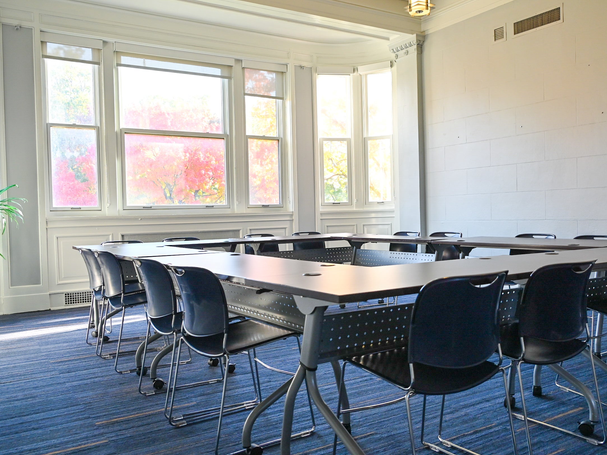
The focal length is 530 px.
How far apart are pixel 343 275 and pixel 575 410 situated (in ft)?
5.00

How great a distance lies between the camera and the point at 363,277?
239 centimetres

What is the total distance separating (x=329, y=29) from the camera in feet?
24.6

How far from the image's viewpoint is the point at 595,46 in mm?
5681

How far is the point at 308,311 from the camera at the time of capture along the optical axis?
210 centimetres

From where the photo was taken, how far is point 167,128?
7.30m

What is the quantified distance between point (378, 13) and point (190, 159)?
131 inches

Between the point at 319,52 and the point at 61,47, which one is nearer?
the point at 61,47

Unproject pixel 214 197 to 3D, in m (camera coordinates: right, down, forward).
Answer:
(-1.29, -0.44, 7.66)

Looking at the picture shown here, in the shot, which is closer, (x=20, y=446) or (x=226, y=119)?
(x=20, y=446)

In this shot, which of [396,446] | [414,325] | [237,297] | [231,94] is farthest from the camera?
[231,94]

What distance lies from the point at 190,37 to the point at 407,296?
4.63 meters

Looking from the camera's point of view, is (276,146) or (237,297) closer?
(237,297)

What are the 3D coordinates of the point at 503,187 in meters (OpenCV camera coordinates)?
(2.52, -0.51, 6.74)

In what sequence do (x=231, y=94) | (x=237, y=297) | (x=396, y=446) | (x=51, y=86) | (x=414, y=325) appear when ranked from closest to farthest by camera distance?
(x=414, y=325)
(x=396, y=446)
(x=237, y=297)
(x=51, y=86)
(x=231, y=94)

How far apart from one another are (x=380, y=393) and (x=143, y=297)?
200 cm

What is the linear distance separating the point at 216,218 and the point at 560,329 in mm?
5664

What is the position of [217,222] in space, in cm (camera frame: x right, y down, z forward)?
(-123, -7, 752)

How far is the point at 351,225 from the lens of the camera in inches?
337

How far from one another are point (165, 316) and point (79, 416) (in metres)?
0.71

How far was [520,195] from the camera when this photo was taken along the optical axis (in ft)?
21.4

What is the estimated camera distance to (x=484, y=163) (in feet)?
22.9

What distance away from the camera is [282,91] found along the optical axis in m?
8.16
